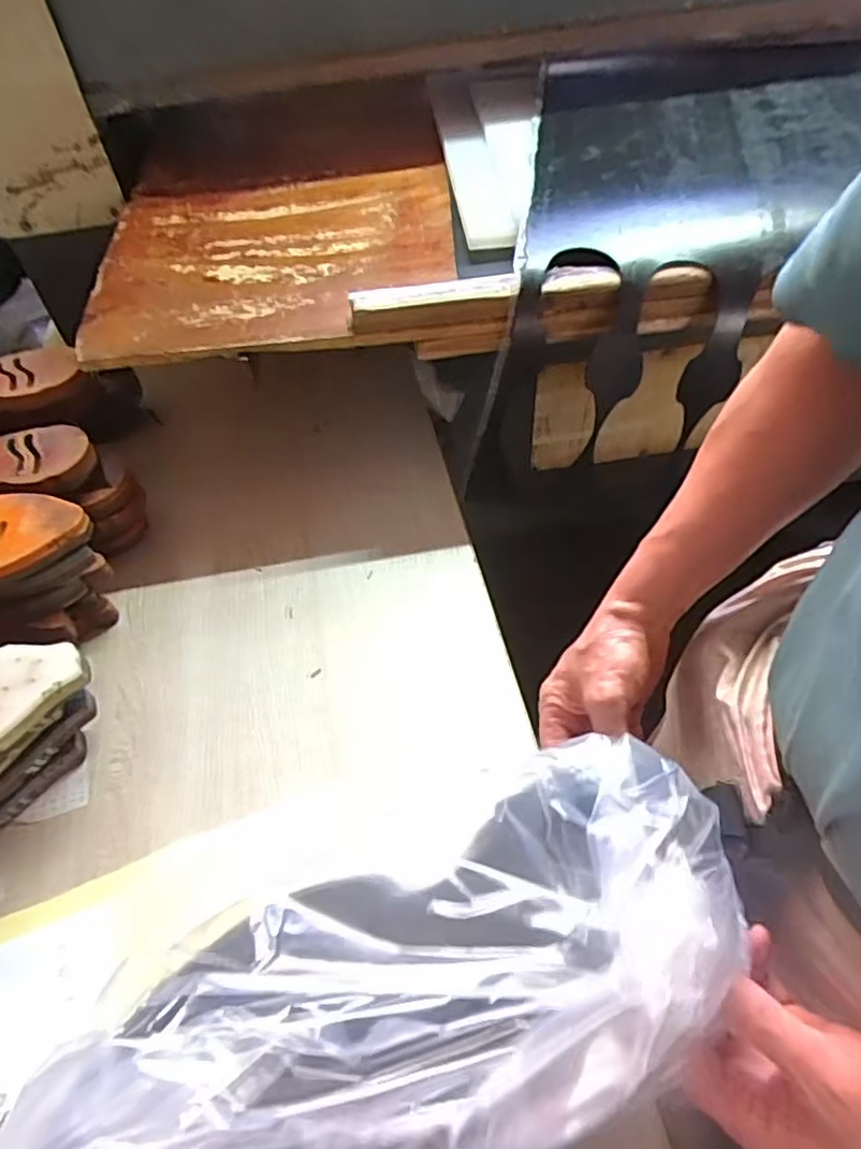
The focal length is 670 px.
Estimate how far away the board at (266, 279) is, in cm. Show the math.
Edge pixels: (88, 300), (455, 260)
True span ~ 41.5 cm
Span in the image = sqrt((455 - 88)**2 + (300 - 260)**2) = 369 px
Depth = focal length * true span / span in the image = 670 * 41.5 / 369 = 75.4 cm
